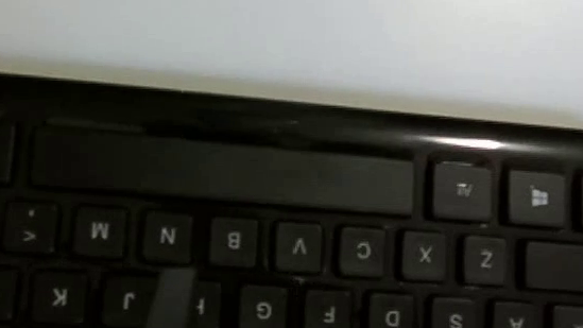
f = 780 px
[request] Please give distance of the spot at (230, 154) from the keyboard at (223, 175).
[reply] 0.7 centimeters
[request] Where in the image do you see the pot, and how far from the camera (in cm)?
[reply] no pot visible
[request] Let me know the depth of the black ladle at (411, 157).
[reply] black ladle not found
[request] I need to know: is the spot at (519, 280) over 9.5 centimeters from the camera?
[reply] yes
